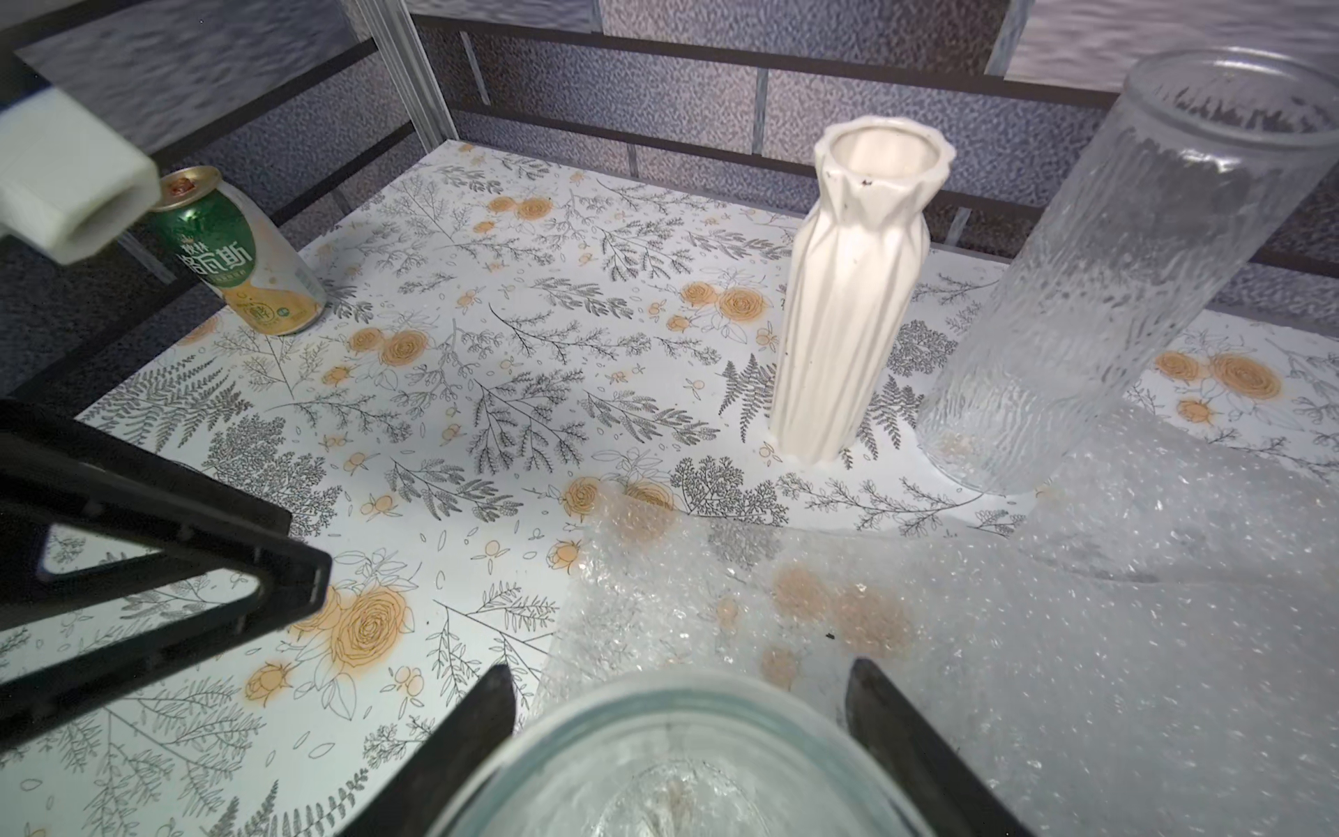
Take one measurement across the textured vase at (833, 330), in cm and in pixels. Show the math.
Real span: about 17.9 cm
Opposite edges: (797, 460), (894, 118)
Span in the image = sqrt((894 - 797)^2 + (460 - 118)^2) = 355 px
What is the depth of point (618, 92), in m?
0.500
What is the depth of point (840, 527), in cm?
29.2
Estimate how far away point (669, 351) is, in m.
0.382
